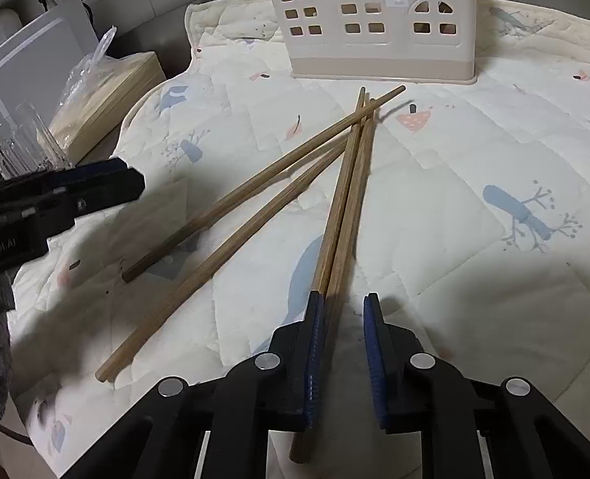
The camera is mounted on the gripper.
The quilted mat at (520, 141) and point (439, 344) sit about 15.3 cm from each other.
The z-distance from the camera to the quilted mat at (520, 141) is 16.6 cm.
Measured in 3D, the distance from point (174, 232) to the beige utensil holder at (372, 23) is 22.9 cm.
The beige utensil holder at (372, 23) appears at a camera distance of 21.7 cm.
